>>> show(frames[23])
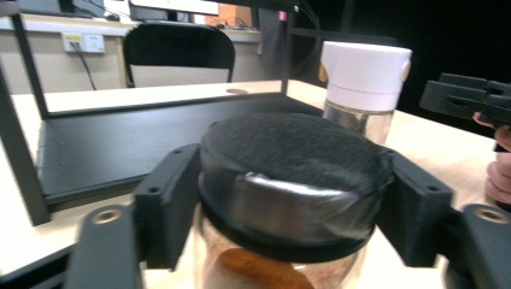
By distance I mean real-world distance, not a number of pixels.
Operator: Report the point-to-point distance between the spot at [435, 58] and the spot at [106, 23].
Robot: 61.4 inches
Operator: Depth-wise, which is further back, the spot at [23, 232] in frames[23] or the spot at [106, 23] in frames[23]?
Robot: The spot at [106, 23] in frames[23]
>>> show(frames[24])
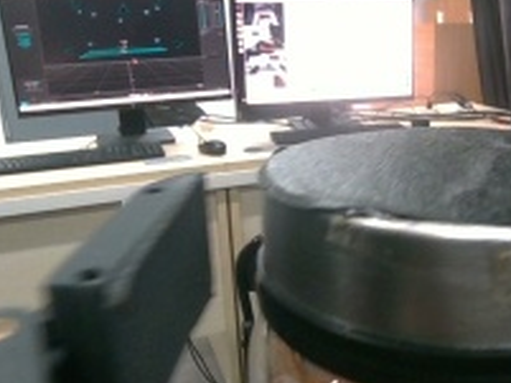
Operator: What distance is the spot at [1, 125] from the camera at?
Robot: 126.9 inches
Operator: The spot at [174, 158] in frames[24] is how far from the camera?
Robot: 60.8 inches
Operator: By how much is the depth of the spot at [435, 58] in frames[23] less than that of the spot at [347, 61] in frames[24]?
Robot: 28.2 inches
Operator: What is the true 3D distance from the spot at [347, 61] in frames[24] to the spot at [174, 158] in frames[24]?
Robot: 26.6 inches
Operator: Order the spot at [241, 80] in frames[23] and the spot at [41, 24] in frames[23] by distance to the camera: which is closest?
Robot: The spot at [41, 24] in frames[23]
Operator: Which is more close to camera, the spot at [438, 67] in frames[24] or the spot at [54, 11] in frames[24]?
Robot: The spot at [54, 11] in frames[24]
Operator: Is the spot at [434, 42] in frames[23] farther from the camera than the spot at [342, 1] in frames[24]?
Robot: No
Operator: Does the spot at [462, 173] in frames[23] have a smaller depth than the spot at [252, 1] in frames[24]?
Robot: Yes
